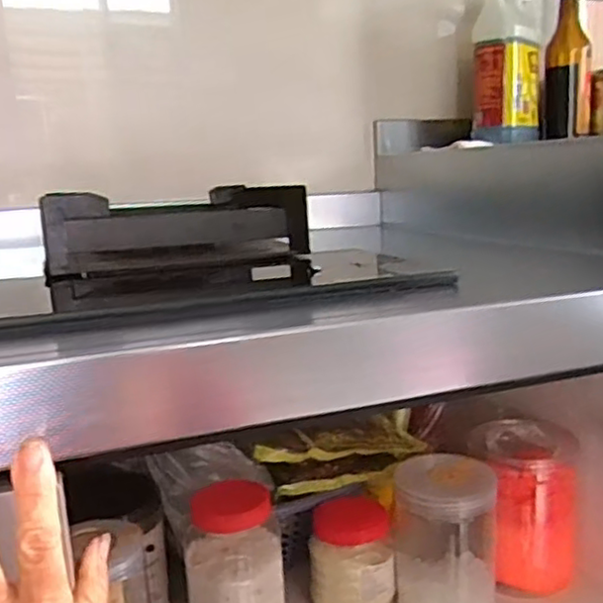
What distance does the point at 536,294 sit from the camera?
776 millimetres

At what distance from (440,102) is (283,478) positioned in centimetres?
60.4

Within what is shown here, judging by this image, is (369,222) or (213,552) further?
(369,222)

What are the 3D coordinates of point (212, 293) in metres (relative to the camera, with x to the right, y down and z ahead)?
(-0.077, -0.007, 0.590)

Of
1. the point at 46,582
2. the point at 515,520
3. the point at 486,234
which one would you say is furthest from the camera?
the point at 486,234

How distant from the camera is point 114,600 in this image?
1.707 feet

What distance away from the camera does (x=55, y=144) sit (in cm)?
91.3

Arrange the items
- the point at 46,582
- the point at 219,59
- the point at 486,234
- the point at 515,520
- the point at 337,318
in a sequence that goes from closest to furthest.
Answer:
the point at 46,582 → the point at 337,318 → the point at 515,520 → the point at 486,234 → the point at 219,59

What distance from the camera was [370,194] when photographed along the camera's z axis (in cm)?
98.0

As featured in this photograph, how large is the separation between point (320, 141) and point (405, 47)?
7.03 inches

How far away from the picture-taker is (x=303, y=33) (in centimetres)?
92.6

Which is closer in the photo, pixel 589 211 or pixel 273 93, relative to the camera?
pixel 589 211

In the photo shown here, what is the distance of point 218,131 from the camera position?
0.966 meters

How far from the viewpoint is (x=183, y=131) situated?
3.140 feet

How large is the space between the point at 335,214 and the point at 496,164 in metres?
0.281

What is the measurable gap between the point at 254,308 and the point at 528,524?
353mm

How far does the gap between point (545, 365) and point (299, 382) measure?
438 mm

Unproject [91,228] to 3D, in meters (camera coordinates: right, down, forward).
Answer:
(-0.164, -0.057, 0.538)

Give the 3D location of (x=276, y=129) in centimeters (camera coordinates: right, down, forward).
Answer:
(-3.5, -24.5, 97.2)

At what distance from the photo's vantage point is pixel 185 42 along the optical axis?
3.015 ft

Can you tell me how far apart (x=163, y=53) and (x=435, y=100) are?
0.387 meters

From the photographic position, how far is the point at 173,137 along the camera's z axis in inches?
37.69

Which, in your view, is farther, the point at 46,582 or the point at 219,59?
the point at 219,59
